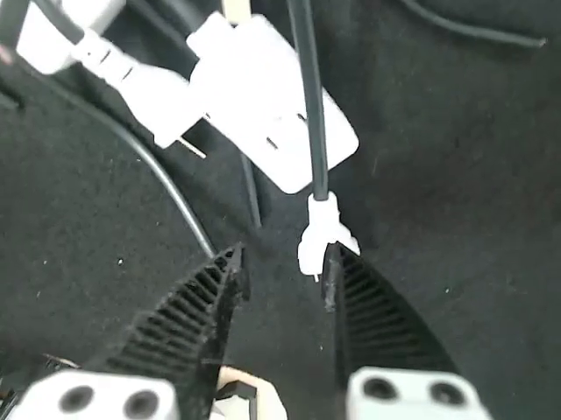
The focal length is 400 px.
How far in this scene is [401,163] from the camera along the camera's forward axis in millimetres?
145

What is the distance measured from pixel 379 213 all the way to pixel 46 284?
0.16 meters

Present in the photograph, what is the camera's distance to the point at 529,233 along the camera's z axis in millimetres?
157

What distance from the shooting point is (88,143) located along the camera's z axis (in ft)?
0.49

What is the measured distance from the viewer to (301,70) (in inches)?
4.30

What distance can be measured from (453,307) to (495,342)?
0.109 ft

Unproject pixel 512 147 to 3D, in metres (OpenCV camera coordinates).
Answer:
(0.082, -0.020, 0.139)

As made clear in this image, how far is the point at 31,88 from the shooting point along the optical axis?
139 millimetres

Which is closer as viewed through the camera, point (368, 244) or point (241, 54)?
point (241, 54)

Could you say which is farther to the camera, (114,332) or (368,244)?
(114,332)

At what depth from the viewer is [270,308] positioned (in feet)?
0.62

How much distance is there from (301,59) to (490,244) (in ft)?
0.36

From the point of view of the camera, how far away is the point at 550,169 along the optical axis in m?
0.14

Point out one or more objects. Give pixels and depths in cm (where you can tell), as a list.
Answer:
- outlet block [272, 114]: 11.7 cm
- loose white plug [321, 234]

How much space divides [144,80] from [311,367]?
16.5cm

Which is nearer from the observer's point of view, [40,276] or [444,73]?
[444,73]

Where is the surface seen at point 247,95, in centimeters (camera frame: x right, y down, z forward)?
(-0.8, -3.1, 11.5)

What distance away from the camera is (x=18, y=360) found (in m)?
0.23
